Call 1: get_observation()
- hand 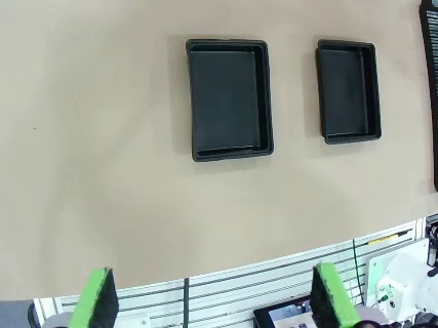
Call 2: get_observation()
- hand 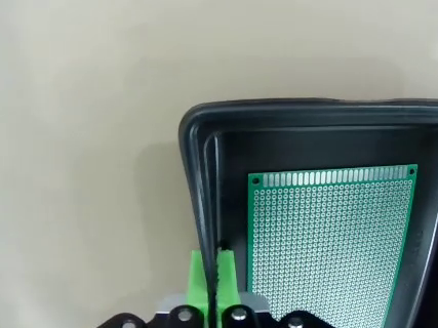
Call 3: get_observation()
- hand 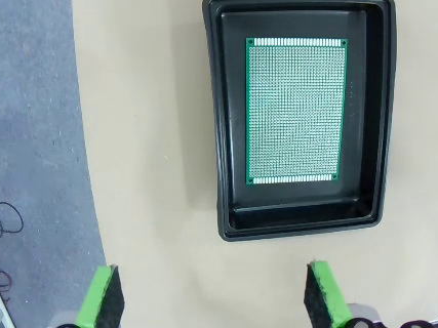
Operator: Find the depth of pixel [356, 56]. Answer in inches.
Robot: 10.6 inches
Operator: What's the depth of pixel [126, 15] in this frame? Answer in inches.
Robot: 10.1 inches
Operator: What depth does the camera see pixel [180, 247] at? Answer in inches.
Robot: 13.1 inches
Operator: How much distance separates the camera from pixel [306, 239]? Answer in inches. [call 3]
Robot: 13.2 inches
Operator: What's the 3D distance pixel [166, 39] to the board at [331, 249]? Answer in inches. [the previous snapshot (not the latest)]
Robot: 4.4 inches
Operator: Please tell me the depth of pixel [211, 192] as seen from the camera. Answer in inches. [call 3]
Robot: 12.3 inches
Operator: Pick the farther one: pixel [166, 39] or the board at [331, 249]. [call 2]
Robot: the board at [331, 249]
